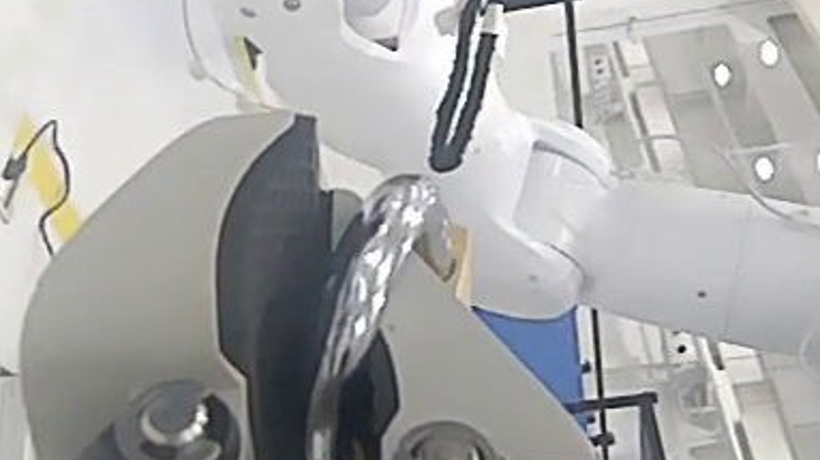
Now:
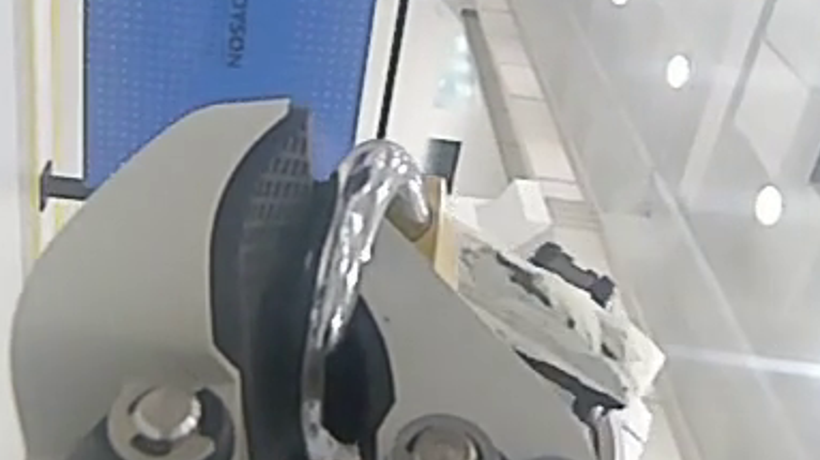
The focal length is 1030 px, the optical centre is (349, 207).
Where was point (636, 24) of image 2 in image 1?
out of view
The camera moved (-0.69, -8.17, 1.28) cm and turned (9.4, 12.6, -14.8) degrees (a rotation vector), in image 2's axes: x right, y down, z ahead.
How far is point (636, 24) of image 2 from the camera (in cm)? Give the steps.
Match in image 1: out of view, so can't triangulate
Depth ≈ 754.8 cm
